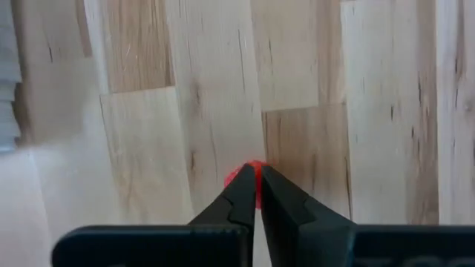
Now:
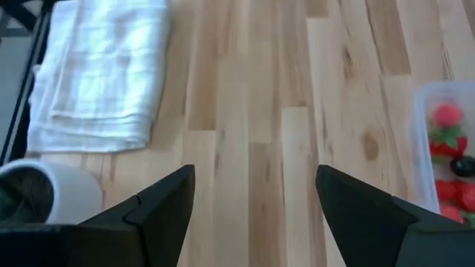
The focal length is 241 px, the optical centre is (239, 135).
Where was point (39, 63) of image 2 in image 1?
out of view
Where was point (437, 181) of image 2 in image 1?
out of view
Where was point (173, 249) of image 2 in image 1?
on the gripper
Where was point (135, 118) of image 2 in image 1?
out of view
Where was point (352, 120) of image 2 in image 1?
out of view
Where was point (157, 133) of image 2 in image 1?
[36, 104]
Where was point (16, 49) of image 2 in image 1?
out of view
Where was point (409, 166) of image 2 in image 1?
out of view
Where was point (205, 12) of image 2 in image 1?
out of view
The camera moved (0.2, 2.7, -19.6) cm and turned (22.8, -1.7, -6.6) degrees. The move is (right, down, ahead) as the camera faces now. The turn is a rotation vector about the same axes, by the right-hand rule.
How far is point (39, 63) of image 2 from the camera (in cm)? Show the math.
Match in image 1: out of view, so can't triangulate
Estimated depth ≈ 36.9 cm
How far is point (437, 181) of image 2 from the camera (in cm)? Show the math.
Match in image 1: out of view, so can't triangulate
Estimated depth ≈ 27.2 cm
